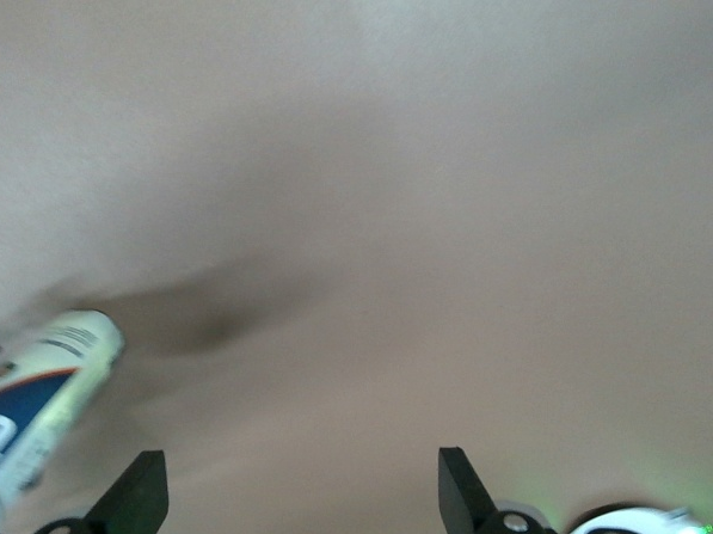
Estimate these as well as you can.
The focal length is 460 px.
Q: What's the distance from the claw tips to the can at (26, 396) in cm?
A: 29.0 centimeters in a straight line.
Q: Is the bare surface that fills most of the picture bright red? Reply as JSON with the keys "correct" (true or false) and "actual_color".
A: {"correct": false, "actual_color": "greyish beige"}
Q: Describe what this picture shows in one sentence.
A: A blurry, mostly bare greyish-beige surface, with a printed package partly in view at the left, two dark gripper fingers at the bottom edge, and part of a white object in the bottom right corner.
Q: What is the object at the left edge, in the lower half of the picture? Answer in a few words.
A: A pale package with printed labelling
